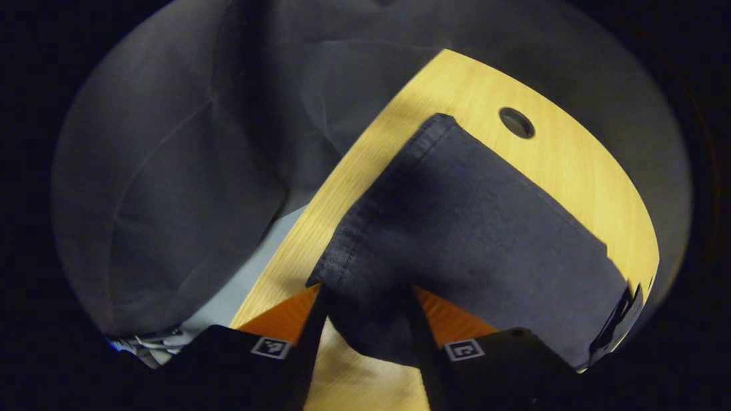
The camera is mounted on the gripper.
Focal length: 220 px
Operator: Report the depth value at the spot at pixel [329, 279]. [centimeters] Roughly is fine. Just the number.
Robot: 15
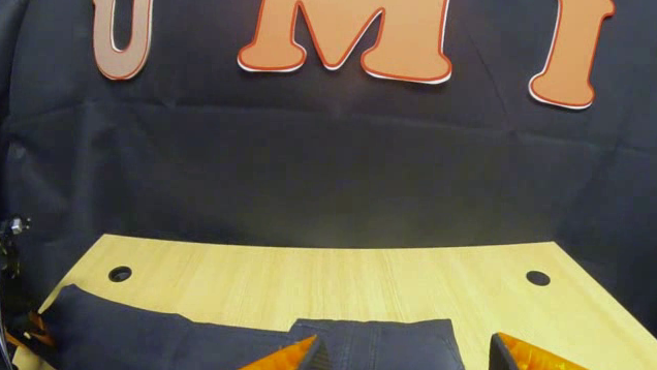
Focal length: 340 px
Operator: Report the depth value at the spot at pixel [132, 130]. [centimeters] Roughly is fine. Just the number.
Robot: 58
